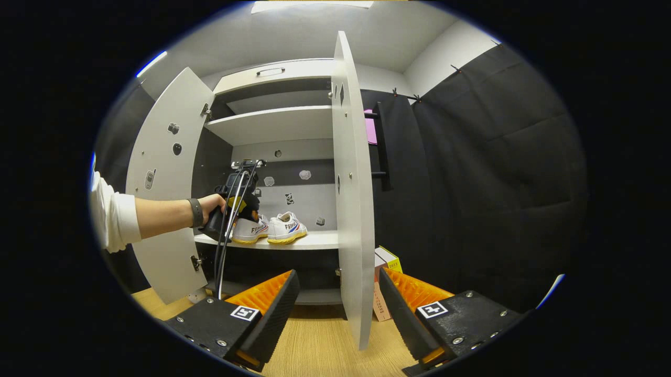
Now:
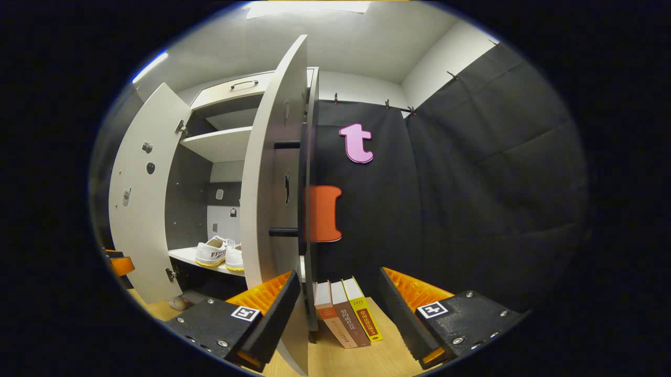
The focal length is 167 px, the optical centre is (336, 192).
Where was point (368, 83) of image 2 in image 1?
[371, 72]
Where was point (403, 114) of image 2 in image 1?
[410, 101]
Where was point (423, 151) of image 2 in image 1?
[430, 135]
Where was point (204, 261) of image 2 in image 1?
[244, 238]
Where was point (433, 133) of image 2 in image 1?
[439, 119]
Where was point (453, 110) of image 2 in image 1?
[456, 99]
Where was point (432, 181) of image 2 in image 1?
[439, 162]
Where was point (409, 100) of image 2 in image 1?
[413, 89]
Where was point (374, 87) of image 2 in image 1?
[379, 76]
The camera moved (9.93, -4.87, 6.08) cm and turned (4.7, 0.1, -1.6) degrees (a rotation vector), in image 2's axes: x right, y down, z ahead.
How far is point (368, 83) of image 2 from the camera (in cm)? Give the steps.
Match in image 1: (371, 72)
Lens distortion: too large to triangulate
Depth by eye ≈ 167.7 cm
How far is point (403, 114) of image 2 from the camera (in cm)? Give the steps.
Match in image 1: (410, 101)
Lens distortion: too large to triangulate
Depth by eye ≈ 104.9 cm
